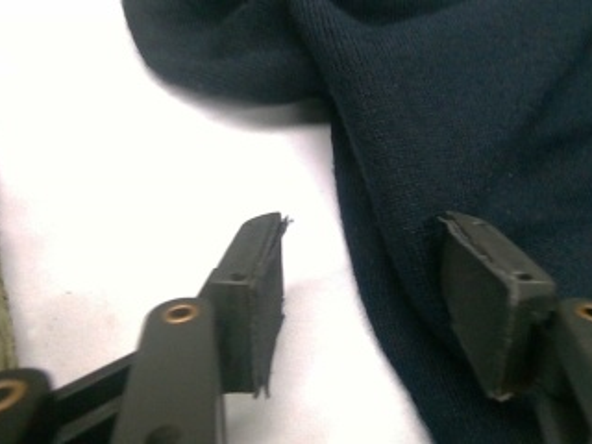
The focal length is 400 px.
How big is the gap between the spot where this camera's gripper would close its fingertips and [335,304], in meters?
0.02

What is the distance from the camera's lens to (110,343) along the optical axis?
10.9cm

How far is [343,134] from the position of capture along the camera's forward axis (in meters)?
0.14

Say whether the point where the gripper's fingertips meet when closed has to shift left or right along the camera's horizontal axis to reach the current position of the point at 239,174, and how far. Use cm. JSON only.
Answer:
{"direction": "left", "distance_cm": 3.6}

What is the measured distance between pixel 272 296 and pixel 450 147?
0.07 m

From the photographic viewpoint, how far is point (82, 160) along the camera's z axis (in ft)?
0.44

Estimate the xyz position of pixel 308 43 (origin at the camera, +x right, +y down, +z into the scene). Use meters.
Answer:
(0.004, -0.056, 0.125)

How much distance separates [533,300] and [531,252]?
50mm

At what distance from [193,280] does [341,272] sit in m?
0.04

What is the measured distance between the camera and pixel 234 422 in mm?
102

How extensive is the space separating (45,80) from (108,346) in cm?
10.0

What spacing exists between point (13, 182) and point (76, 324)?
52mm

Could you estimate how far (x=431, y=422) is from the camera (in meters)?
0.09

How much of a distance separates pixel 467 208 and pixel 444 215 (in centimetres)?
1.3

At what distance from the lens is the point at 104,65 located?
6.07 inches

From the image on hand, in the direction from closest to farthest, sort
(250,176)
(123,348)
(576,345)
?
(576,345) → (123,348) → (250,176)

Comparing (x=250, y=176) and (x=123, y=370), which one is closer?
(x=123, y=370)

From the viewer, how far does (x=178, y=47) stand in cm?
14.6

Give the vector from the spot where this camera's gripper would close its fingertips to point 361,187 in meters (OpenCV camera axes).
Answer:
(0.003, -0.018, 0.010)

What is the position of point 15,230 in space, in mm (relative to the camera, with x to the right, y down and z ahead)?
(-81, 2, 121)

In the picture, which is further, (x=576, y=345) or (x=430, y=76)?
(x=430, y=76)

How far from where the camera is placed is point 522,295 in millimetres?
67

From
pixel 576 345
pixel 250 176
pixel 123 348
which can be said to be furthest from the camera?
pixel 250 176

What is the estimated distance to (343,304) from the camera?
0.386 feet

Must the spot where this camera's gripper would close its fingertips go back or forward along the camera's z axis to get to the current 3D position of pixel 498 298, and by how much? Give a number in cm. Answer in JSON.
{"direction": "back", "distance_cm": 4.2}

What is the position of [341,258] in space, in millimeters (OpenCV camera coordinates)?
(14, 11, 119)

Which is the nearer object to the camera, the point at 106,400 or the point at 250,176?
the point at 106,400
